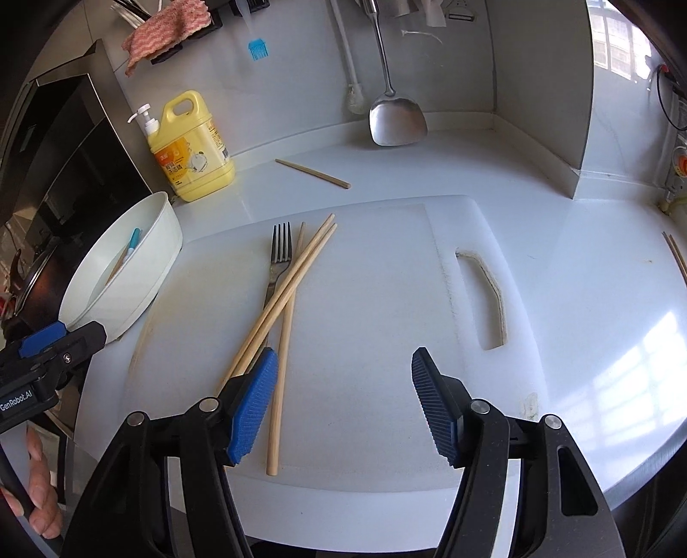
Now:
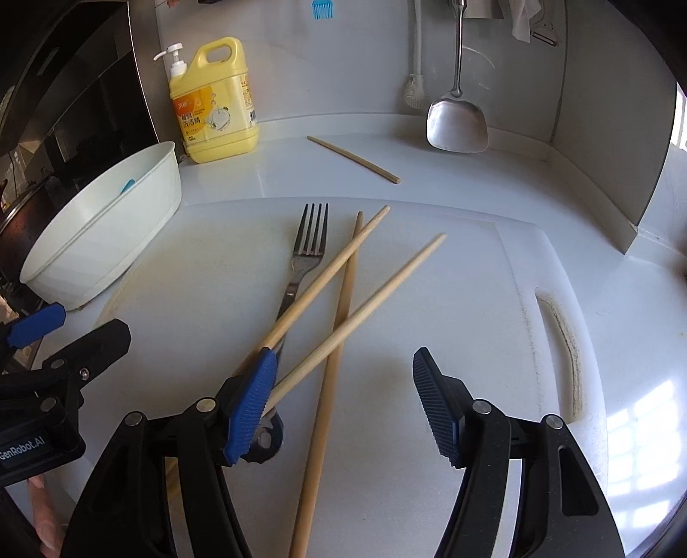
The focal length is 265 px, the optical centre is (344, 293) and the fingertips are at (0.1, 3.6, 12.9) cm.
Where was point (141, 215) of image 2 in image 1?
[155, 256]
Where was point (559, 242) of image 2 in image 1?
[495, 205]
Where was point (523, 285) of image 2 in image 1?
[444, 248]
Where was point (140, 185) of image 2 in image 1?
[150, 233]
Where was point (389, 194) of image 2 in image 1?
[339, 200]
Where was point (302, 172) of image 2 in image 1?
[273, 195]
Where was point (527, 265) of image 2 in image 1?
[450, 232]
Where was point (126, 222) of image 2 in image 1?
[144, 264]
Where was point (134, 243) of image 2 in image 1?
[155, 278]
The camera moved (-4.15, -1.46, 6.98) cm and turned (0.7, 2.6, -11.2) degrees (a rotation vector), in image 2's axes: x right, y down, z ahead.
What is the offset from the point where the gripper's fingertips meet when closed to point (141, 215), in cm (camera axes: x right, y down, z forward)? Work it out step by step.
In image 1: (155, 256)
Lens distortion: too large to triangulate
Depth ≈ 19.7 cm
Right of the camera ≈ -20.3 cm
Down from the camera ≈ -7.8 cm
Offset = (right, down, depth) − fingertips = (-20.3, -7.8, 19.7) − (0.1, 3.6, 12.9) = (-20.4, -11.4, 6.8) cm
Is that point where the fingertips would close? no
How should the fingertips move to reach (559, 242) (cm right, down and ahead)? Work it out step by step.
In image 1: (495, 205)
Lens distortion: too large to triangulate
Depth ≈ 20.0 cm
Right of the camera ≈ 21.8 cm
Down from the camera ≈ -5.2 cm
Offset = (right, down, depth) − fingertips = (21.8, -5.2, 20.0) − (0.1, 3.6, 12.9) = (21.7, -8.8, 7.1) cm
Is that point where the fingertips would close? no
